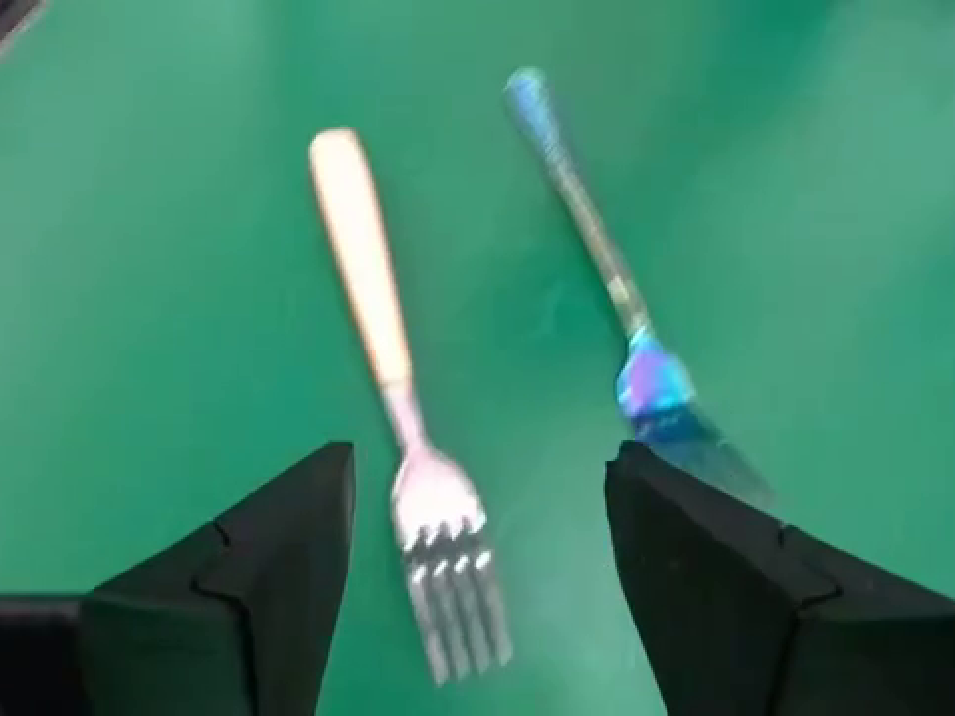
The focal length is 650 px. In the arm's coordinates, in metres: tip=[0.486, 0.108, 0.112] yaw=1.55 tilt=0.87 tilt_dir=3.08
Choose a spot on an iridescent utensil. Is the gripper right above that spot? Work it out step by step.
Iridescent utensil: at (675, 428)
Spot straight below the gripper: (431, 588)
Gap right in the image ≈ 0.091 m
Gap up in the image ≈ 0.057 m
Image right, in the arm's axes = (cos(yaw), sin(yaw)) = (cos(1.55), sin(1.55)) = (0.021, 1.000)
Image up, in the arm's axes = (-sin(yaw), cos(yaw)) = (-1.000, 0.021)
Move = gap right * image right + gap up * image up = 0.091 * (0.021, 1.000) + 0.057 * (-1.000, 0.021) = (-0.055, 0.092) m
Goal = tip + move = (0.486, 0.108) + (-0.055, 0.092) = (0.431, 0.200) m
Length of the move = sqrt((-0.055)^2 + 0.092^2) = 0.107 m
Lined up (within 0.02 m)? 0.107 >= 0.02, so no
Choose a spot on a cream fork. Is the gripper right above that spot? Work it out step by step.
Cream fork: at (436, 506)
Spot straight below the gripper: (431, 588)
Gap right in the image ≈ 0.001 m
Gap up in the image ≈ 0.025 m
Image right, in the arm's axes = (cos(yaw), sin(yaw)) = (cos(1.55), sin(1.55)) = (0.021, 1.000)
Image up, in the arm's axes = (-sin(yaw), cos(yaw)) = (-1.000, 0.021)
Move = gap right * image right + gap up * image up = 0.001 * (0.021, 1.000) + 0.025 * (-1.000, 0.021) = (-0.025, 0.002) m
Goal = tip + move = (0.486, 0.108) + (-0.025, 0.002) = (0.461, 0.110) m
Length of the move = sqrt((-0.025)^2 + 0.002^2) = 0.025 m
Lined up (within 0.02 m)? 0.025 >= 0.02, so no
